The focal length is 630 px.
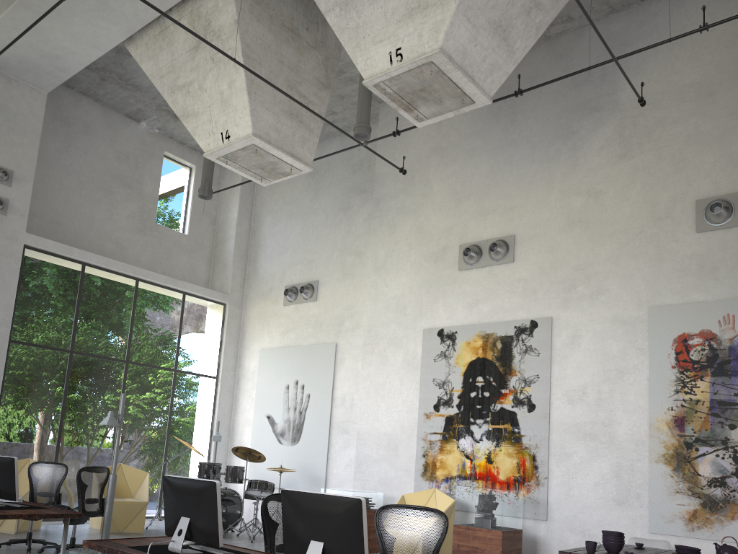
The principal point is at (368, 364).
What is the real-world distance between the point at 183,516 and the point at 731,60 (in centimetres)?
904

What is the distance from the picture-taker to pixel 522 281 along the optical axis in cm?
1002

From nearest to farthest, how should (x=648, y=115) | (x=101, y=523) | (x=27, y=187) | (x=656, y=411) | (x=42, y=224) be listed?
1. (x=656, y=411)
2. (x=648, y=115)
3. (x=101, y=523)
4. (x=27, y=187)
5. (x=42, y=224)

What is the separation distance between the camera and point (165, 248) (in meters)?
14.4

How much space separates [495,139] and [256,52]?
4.23 meters

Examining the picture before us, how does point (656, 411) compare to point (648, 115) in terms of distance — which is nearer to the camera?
point (656, 411)

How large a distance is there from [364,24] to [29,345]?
26.5 ft

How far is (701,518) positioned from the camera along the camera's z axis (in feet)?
25.9

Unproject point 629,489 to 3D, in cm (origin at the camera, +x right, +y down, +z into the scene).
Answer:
(350, 167, 850)

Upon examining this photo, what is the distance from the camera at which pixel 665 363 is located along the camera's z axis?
8.45 m

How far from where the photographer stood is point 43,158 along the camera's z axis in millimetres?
12404

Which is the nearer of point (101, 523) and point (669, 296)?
point (669, 296)

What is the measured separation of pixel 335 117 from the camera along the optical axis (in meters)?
13.3

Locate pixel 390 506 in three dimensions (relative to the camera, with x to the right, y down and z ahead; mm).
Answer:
(164, 1085, 4878)

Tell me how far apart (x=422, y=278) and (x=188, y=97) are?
476 cm

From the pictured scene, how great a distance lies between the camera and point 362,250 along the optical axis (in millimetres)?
12938

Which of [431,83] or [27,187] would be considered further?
[27,187]

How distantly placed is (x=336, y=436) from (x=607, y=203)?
21.3 ft

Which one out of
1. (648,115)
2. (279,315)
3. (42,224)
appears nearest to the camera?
(648,115)

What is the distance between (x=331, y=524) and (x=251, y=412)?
35.4 ft

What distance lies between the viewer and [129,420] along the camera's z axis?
29855 millimetres

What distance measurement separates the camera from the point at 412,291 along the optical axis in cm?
1138

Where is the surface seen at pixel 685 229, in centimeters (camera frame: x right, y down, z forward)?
(430, -183, 858)
